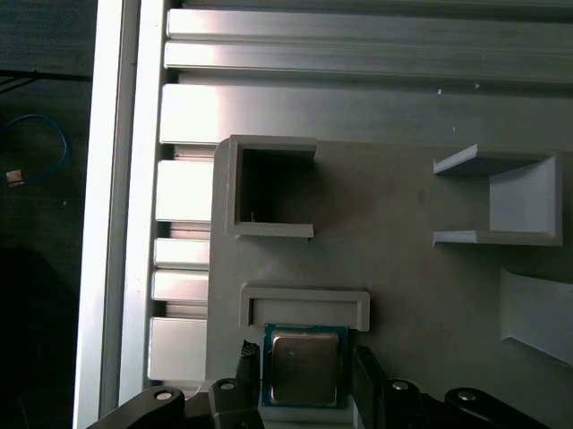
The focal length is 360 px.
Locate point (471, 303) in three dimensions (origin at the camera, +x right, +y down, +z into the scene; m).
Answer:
(0.089, 0.041, 0.170)

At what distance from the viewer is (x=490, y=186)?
172 millimetres

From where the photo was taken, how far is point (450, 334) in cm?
17.0

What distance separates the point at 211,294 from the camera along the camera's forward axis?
171 mm

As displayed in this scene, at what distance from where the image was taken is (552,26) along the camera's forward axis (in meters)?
0.182

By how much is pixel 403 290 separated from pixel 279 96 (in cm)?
11.5

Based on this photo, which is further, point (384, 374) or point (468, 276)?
point (468, 276)

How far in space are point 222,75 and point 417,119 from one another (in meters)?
0.103

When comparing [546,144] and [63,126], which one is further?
[63,126]

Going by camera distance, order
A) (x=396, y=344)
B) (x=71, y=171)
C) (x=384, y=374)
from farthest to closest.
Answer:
(x=71, y=171) > (x=396, y=344) > (x=384, y=374)

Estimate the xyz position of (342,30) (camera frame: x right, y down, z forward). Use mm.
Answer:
(29, -98, 183)

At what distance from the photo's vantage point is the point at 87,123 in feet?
3.517

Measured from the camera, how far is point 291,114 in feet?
0.593

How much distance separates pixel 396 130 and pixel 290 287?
95 millimetres

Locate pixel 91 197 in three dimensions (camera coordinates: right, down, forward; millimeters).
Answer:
(-100, -11, 180)

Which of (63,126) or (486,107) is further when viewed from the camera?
(63,126)

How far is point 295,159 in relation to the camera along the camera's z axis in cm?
15.3

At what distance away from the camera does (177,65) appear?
0.183m

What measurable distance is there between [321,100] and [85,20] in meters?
1.231

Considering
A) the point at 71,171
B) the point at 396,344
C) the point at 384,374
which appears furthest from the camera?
the point at 71,171

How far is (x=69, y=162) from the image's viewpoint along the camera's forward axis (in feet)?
3.503

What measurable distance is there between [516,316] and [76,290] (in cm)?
116.0

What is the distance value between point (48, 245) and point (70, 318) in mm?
229
